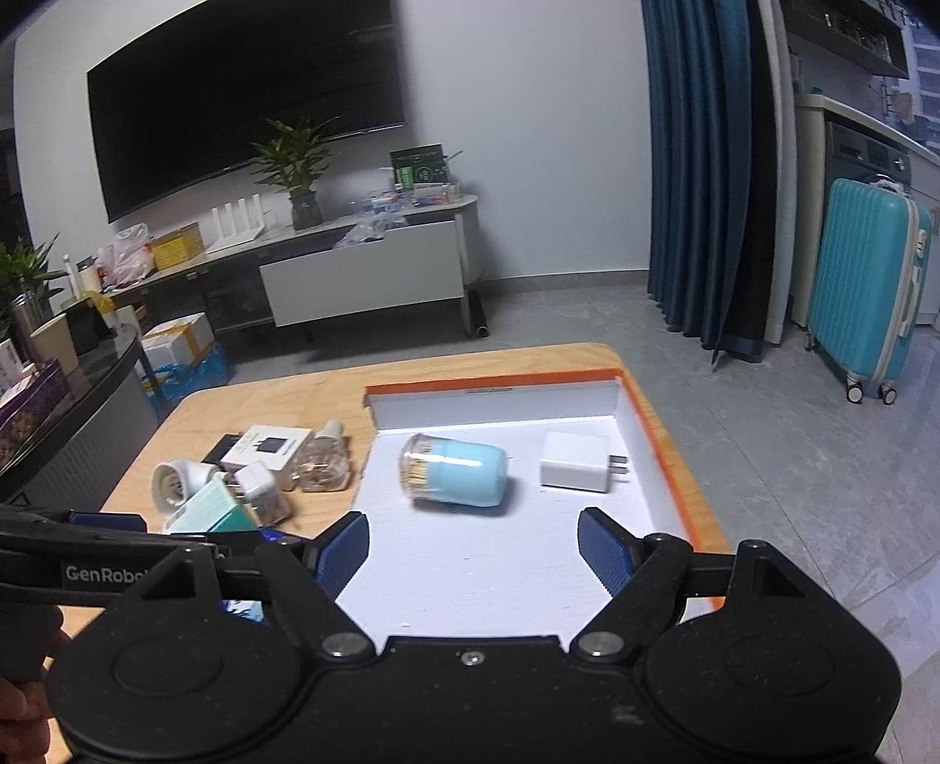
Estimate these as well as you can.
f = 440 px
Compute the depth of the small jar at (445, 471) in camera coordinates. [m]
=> 0.287m
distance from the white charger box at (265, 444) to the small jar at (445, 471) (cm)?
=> 18.3cm
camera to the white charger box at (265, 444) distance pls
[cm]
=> 36.0cm
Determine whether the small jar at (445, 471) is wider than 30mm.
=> yes
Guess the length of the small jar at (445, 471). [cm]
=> 7.3cm
